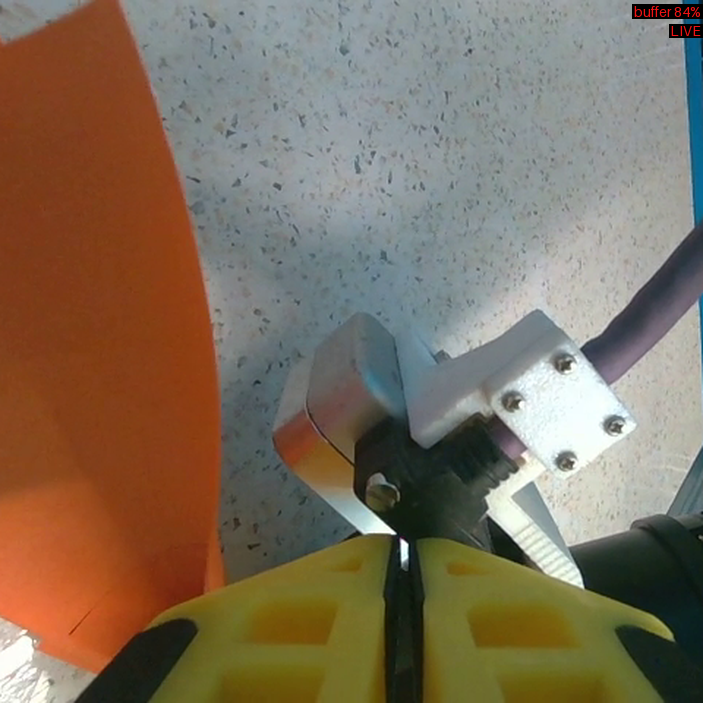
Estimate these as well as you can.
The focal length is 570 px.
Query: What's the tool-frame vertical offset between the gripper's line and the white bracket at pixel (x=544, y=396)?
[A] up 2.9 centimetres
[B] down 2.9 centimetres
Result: A
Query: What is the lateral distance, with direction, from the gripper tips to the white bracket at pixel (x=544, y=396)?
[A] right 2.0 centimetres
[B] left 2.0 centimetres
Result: A
